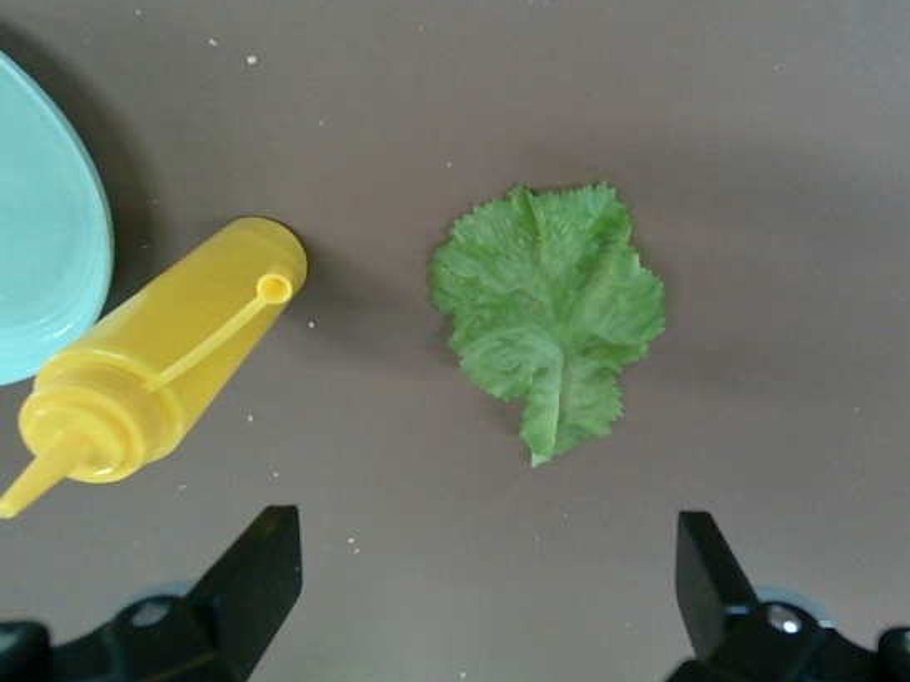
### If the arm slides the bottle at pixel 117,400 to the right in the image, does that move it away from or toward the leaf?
Toward.

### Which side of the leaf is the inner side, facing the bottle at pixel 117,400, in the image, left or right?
Left.

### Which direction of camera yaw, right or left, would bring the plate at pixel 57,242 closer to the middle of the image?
Left.

